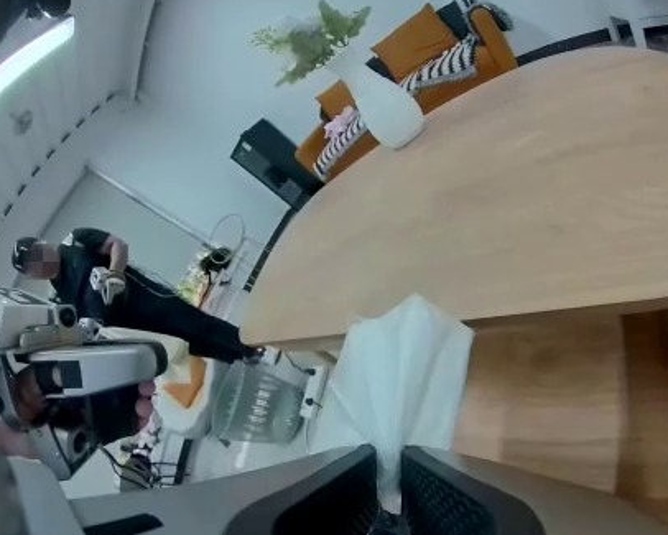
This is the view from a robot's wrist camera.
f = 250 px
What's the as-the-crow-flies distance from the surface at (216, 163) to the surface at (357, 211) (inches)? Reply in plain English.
About 125.8 inches.

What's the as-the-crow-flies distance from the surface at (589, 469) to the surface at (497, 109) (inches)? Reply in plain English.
About 17.1 inches.

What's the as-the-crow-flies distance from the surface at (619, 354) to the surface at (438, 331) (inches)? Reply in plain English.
About 7.2 inches.

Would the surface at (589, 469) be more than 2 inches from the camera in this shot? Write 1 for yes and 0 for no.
1

